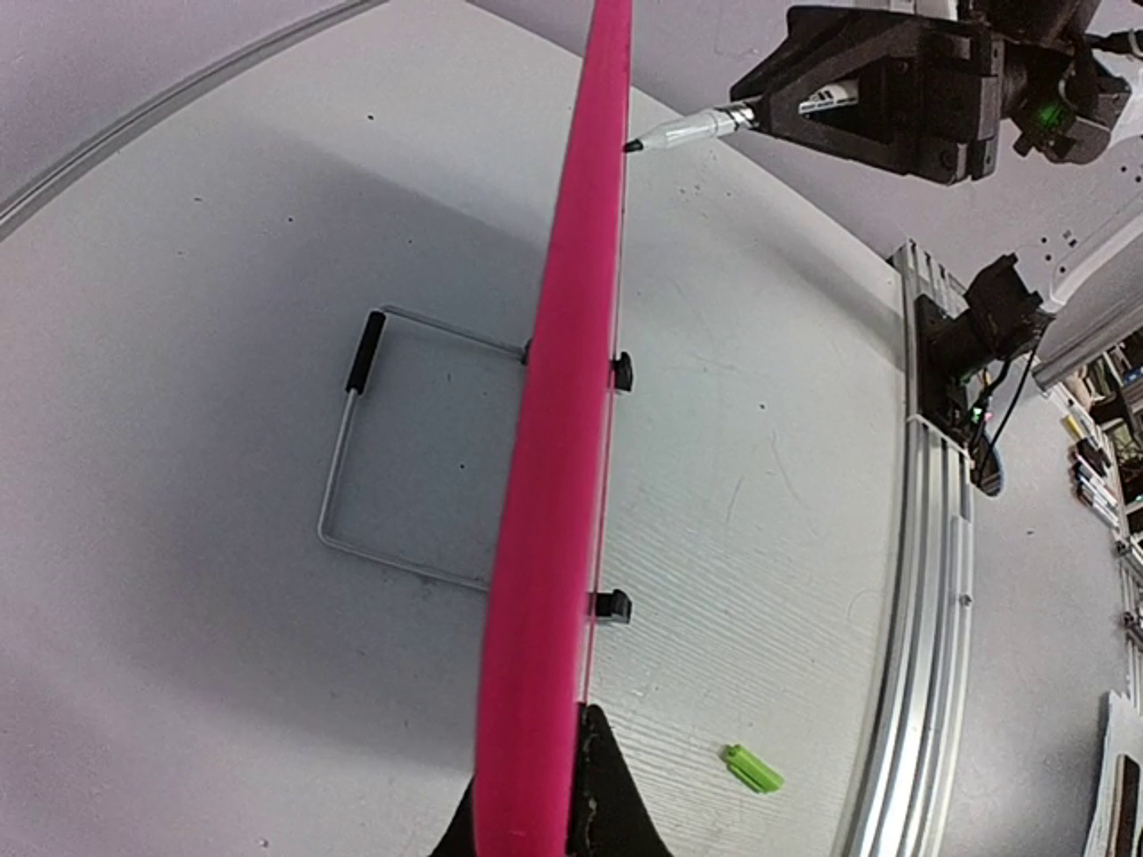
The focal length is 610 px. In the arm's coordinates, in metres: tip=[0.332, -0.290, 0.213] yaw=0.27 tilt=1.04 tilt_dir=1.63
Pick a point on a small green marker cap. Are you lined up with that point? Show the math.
Small green marker cap: at (759, 777)
Going straight down, the gripper lands at: (413, 742)
Offset right in the image ≈ 0.200 m
Offset up in the image ≈ -0.024 m
Image right, in the arm's axes = (cos(yaw), sin(yaw)) = (cos(0.27), sin(0.27)) = (0.964, 0.267)
Image up, in the arm's axes = (-sin(yaw), cos(yaw)) = (-0.267, 0.964)
Move = offset right × image right + offset up × image up = 0.200 × (0.964, 0.267) + (-0.024) × (-0.267, 0.964) = (0.199, 0.030) m
New position = tip + move = (0.332, -0.290) + (0.199, 0.030) = (0.531, -0.260) m
Distance to move = √(0.199² + 0.030²) = 0.201 m
Lined up (within 0.02 m)? 0.201 ≥ 0.02, so no
